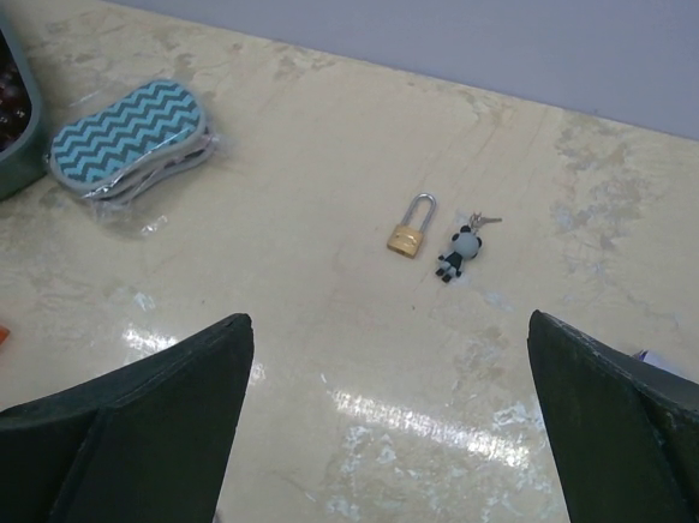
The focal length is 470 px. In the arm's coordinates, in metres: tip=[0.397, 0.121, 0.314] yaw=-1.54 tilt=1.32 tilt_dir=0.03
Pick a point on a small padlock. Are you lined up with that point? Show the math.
Small padlock: pixel (404, 241)
Going straight down, the gripper lands at: (385, 431)
Gap right in the picture ≈ 0.017 m
Gap up in the picture ≈ 0.181 m
Picture right, in the arm's axes = (cos(yaw), sin(yaw)) = (cos(-1.54), sin(-1.54)) = (0.031, -1.000)
Picture up, in the arm's axes = (-sin(yaw), cos(yaw)) = (1.000, 0.031)
Move = gap right * picture right + gap up * picture up = 0.017 * (0.031, -1.000) + 0.181 * (1.000, 0.031) = (0.182, -0.011) m
Target = tip + move = (0.397, 0.121) + (0.182, -0.011) = (0.579, 0.110) m
Distance to move = sqrt(0.182^2 + (-0.011)^2) = 0.182 m
Lined up (within 0.02 m)? 0.182 >= 0.02, so no
